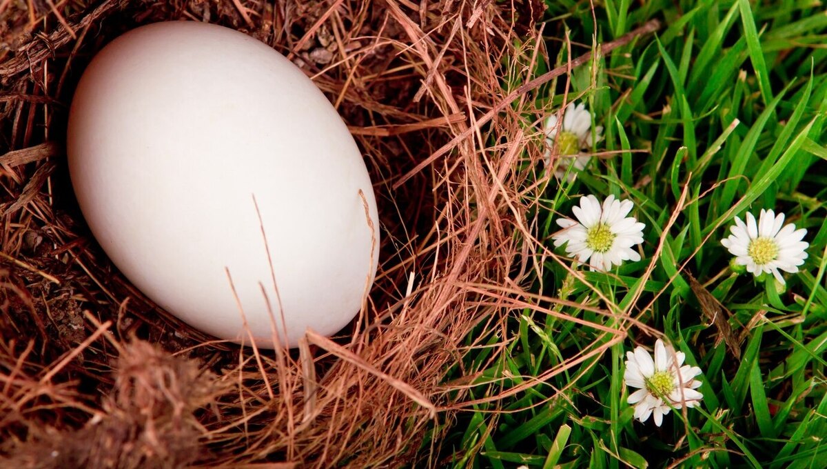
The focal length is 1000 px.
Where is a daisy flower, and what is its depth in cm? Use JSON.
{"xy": [601, 232], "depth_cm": 18.4}
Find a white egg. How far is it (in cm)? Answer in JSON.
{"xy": [208, 175], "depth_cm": 16.3}
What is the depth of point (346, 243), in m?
0.173
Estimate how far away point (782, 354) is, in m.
0.195
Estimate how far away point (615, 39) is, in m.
0.203
